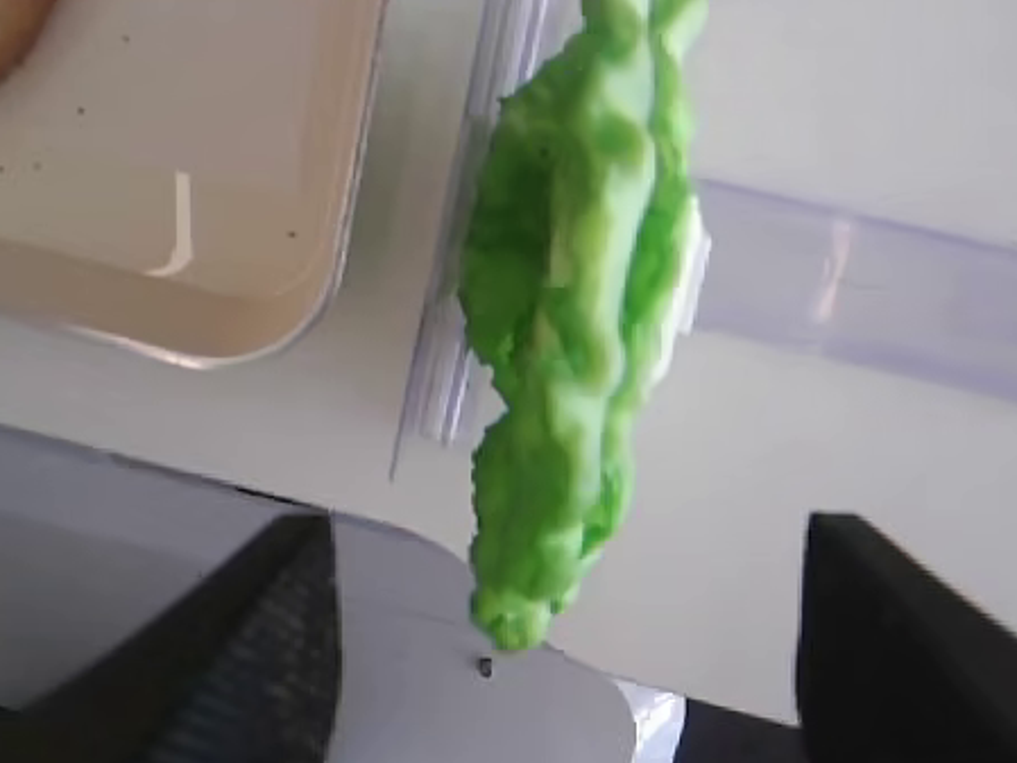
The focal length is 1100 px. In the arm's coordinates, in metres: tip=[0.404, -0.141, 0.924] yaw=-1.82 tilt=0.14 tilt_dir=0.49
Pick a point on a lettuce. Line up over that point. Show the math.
Lettuce: pixel (578, 343)
Going straight down, the gripper lands at: (577, 529)
Offset right in the picture ≈ -0.001 m
Offset up in the picture ≈ 0.024 m
Picture right, in the arm's axes = (cos(yaw), sin(yaw)) = (cos(-1.82), sin(-1.82)) = (-0.247, -0.969)
Picture up, in the arm's axes = (-sin(yaw), cos(yaw)) = (0.969, -0.247)
Move = offset right × picture right + offset up × picture up = -0.001 × (-0.247, -0.969) + 0.024 × (0.969, -0.247) = (0.024, -0.005) m
New position = tip + move = (0.404, -0.141) + (0.024, -0.005) = (0.428, -0.146) m
Length of the move = √(0.024² + (-0.005)²) = 0.025 m
Lined up before moving (within 0.02 m)? 0.025 ≥ 0.02, so no
